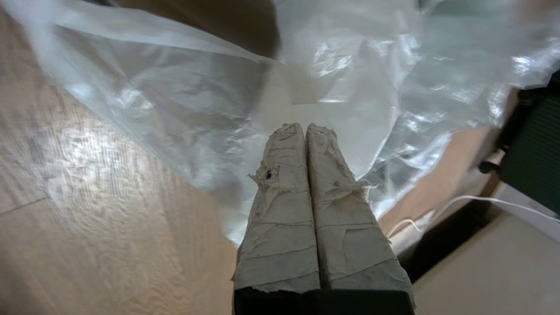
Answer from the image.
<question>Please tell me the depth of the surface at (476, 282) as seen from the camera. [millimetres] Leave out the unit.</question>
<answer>1328</answer>
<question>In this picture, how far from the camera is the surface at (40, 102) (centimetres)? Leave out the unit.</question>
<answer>35.4</answer>
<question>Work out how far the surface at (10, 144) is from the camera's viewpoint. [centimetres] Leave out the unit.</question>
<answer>35.9</answer>
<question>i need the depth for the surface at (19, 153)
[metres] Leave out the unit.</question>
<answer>0.369</answer>
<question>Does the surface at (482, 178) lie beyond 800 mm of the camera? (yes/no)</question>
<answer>yes</answer>
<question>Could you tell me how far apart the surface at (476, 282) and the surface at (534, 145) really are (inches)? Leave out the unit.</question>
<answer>23.1</answer>
